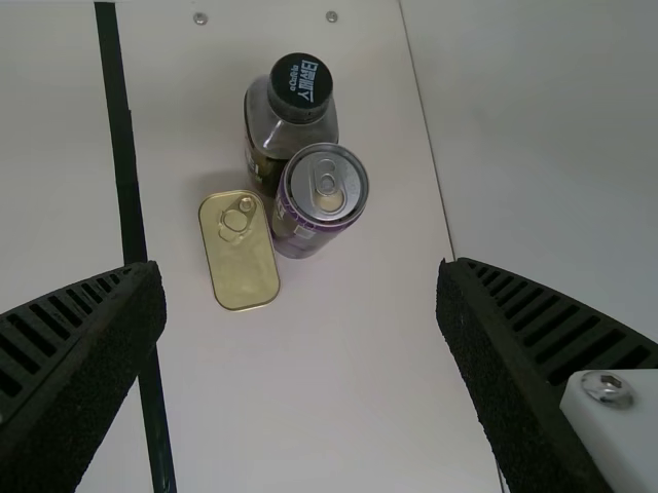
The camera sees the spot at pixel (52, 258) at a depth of 348 mm.
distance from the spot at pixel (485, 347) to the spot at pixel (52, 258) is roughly 381 mm
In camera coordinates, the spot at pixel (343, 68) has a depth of 435 mm.
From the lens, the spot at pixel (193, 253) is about 373 mm away.
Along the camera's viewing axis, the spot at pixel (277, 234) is 336 mm out.
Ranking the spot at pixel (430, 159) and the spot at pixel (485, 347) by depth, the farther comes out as the spot at pixel (430, 159).
